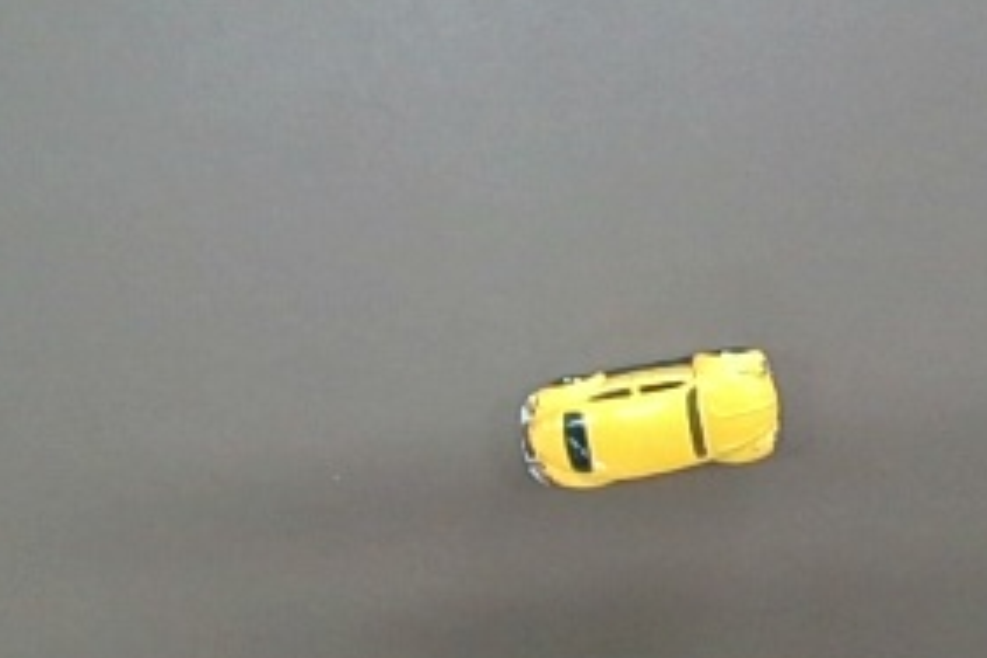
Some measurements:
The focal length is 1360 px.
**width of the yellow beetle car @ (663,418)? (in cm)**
The estimated width of the yellow beetle car @ (663,418) is 4.5 centimetres.

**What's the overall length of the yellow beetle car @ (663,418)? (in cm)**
At full length, the yellow beetle car @ (663,418) measures close to 10.9 centimetres.

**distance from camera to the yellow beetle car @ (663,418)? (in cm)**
The yellow beetle car @ (663,418) lies at roughly 56.2 centimetres from the camera.

